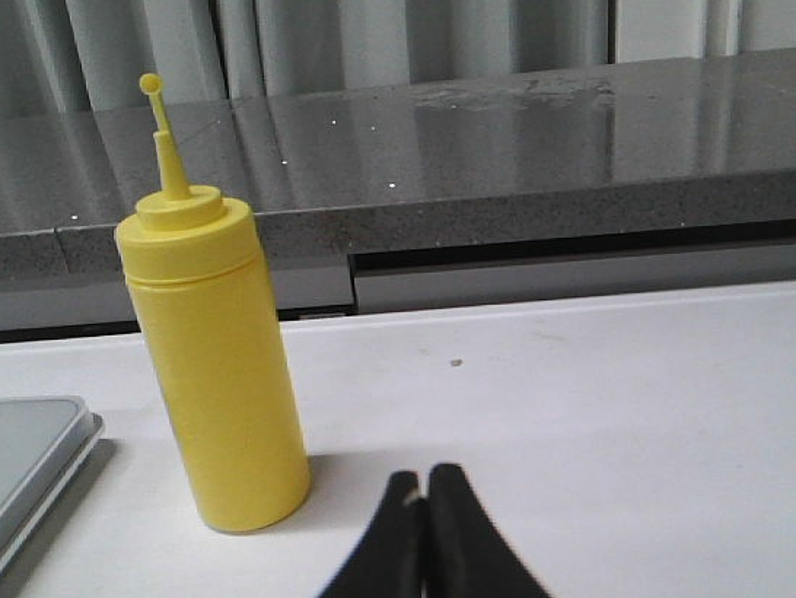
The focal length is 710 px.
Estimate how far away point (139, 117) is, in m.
0.986
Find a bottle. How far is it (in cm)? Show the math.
Pixel: (199, 283)
Endpoints: (137, 318), (269, 283)
Size in pixels = sqrt((269 - 137)^2 + (318 - 283)^2) = 137 px
Real size: about 6.0 cm
Distance from the camera = focal length * real size / size in pixels = 710 * 6.0 / 137 = 31.1 cm
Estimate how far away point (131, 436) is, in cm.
46.2
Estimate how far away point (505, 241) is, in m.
0.550
